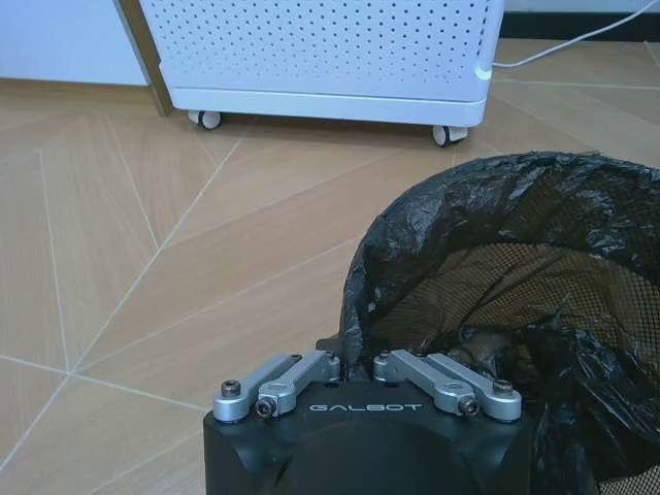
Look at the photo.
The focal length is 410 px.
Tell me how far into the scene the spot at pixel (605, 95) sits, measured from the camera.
~78.8 centimeters
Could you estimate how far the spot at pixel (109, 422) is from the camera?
~41.8 centimeters
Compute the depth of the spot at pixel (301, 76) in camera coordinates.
~64.5 centimeters
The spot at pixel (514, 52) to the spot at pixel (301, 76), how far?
~58.3 centimeters
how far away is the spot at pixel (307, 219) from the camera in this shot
~61.0 centimeters
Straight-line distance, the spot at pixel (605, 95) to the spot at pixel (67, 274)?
~99.7 centimeters
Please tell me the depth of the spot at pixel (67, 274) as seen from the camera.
~56.2 centimeters
